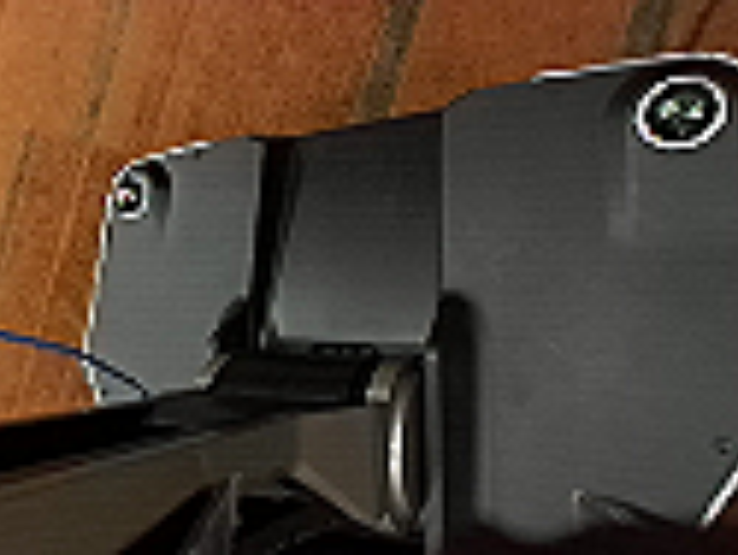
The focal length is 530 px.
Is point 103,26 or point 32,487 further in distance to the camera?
point 103,26

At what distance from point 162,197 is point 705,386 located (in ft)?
1.724

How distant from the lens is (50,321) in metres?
1.033

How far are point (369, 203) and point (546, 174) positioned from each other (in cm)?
16.2

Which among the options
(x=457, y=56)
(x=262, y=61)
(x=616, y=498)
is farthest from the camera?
(x=262, y=61)

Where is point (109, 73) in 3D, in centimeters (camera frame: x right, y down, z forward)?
(-52.3, -41.2, 103.4)

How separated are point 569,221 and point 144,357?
1.484 ft

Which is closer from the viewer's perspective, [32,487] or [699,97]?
[32,487]

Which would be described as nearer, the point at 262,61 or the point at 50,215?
the point at 262,61

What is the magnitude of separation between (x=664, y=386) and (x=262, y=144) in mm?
412

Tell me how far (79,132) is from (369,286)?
87.8 cm

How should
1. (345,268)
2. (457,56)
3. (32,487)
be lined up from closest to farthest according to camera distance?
(32,487), (345,268), (457,56)

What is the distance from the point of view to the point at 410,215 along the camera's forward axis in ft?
1.622

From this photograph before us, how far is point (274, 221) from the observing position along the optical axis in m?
0.548

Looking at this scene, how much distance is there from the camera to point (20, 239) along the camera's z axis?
1.081m

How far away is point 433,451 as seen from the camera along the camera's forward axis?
15.92 inches

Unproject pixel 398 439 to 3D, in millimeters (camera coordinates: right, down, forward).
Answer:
(19, 110, 364)

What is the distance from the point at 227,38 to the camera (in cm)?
90.4

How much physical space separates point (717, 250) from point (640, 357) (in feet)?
0.289

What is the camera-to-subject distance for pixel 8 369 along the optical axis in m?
1.051

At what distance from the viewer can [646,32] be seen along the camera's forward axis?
2.220 feet

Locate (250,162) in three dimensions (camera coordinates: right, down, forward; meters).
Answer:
(-0.122, -0.119, 0.543)

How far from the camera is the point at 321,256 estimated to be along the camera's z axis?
0.527 m
